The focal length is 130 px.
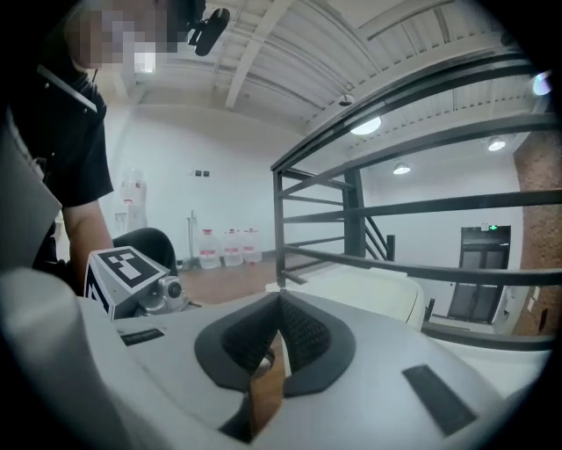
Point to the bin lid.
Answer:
(364, 289)

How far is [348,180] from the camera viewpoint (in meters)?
1.471

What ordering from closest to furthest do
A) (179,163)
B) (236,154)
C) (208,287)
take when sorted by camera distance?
(208,287) → (179,163) → (236,154)

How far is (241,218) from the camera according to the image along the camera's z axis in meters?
2.064

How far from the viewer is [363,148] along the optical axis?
343.1 centimetres

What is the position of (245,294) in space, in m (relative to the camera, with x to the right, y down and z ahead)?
(-0.301, 0.594, 1.014)

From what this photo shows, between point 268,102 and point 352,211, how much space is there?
297.6 cm

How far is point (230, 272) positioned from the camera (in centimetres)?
156.0

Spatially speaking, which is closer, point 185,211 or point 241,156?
point 185,211

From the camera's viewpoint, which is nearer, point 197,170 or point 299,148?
point 299,148

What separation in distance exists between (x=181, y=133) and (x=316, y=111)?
2736mm

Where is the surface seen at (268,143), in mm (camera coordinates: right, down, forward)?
(-255, -1545, 2342)

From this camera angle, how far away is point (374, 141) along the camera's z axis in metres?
3.120

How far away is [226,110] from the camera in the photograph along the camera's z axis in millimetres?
1931

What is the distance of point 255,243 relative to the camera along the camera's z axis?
2073mm

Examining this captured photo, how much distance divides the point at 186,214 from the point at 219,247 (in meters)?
0.694

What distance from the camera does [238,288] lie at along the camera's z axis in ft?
3.668

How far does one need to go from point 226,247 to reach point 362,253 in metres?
1.818
